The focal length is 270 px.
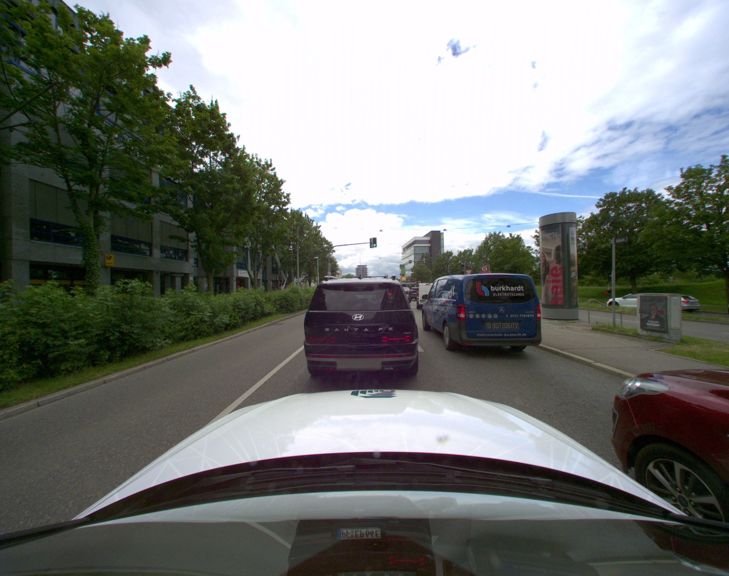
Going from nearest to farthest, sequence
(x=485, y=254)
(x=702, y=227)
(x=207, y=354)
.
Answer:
(x=207, y=354) → (x=702, y=227) → (x=485, y=254)

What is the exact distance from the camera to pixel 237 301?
11.3 meters

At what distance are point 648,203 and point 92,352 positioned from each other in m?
45.7

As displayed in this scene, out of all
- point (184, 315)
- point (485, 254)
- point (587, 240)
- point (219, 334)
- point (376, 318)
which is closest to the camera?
point (376, 318)

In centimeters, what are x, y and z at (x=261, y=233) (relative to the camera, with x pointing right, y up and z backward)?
(-1018, 485, -2559)

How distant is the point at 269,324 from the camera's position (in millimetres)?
12847

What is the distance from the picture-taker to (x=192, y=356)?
22.4 ft

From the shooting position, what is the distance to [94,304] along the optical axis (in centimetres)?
563

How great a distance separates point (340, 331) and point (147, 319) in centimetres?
569

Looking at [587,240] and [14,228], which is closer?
[14,228]

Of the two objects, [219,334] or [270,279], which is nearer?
[219,334]

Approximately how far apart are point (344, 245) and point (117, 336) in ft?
74.9

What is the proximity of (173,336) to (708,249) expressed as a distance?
111ft

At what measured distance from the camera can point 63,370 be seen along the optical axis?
4.99 m

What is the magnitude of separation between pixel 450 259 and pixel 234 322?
60.9m

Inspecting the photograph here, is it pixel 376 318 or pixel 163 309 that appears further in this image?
pixel 163 309

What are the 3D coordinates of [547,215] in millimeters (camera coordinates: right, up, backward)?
(8213, 3263, -12624)

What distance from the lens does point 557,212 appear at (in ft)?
40.4

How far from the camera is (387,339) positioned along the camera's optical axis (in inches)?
154

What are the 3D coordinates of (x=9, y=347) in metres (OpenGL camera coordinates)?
(-5.67, -0.96, -4.30)

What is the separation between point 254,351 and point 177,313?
3430 millimetres

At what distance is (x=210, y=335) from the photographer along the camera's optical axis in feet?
30.6

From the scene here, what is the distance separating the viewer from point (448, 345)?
6540mm
